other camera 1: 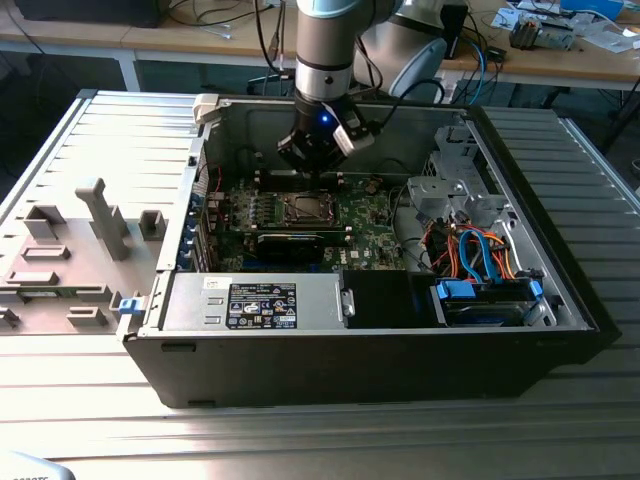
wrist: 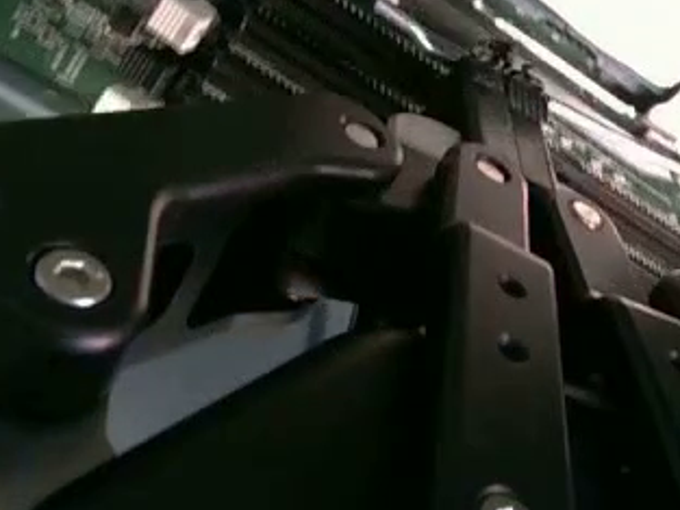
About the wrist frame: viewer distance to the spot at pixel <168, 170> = 9 centimeters.
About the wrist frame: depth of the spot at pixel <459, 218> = 10 centimeters.
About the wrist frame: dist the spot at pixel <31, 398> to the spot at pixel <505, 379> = 4 centimeters.
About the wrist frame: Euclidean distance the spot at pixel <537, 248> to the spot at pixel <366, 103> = 6 centimeters.
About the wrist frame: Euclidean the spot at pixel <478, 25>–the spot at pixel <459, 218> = 6 centimeters.
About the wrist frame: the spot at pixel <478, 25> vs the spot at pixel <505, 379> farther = The spot at pixel <478, 25>.
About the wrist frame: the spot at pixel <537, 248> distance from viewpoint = 12 centimeters.
